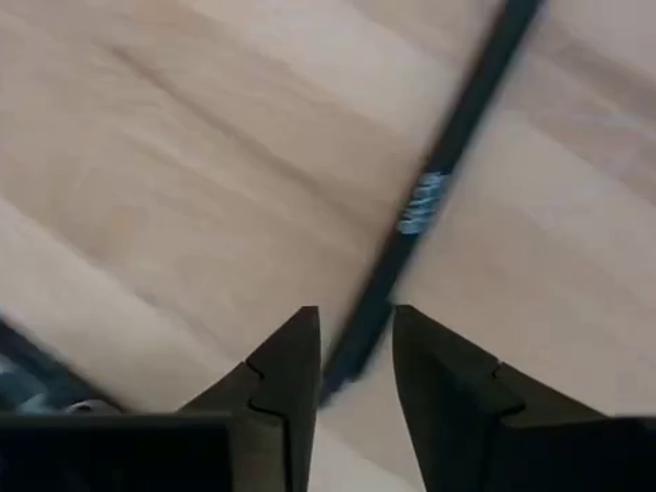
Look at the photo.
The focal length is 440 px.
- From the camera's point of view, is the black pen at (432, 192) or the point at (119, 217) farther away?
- the point at (119, 217)
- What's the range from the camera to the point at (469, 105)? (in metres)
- 0.125 m
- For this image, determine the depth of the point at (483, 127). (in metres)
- 0.129 m
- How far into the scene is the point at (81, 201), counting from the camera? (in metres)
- 0.158 m
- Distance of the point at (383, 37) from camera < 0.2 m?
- yes
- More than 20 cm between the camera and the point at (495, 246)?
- no
